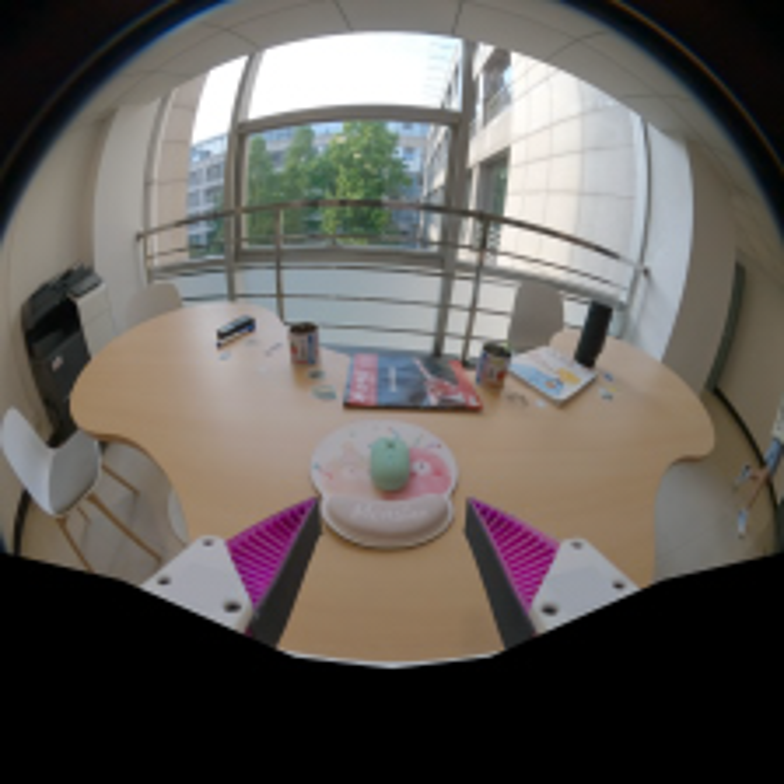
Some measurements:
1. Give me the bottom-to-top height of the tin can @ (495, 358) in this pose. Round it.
8 cm
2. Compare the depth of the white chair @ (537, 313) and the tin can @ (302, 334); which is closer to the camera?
the tin can
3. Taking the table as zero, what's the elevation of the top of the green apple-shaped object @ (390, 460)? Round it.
4 cm
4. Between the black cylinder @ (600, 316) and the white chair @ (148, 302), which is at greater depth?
the white chair
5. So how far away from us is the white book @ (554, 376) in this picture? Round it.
74 cm
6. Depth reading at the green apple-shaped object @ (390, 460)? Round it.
43 cm
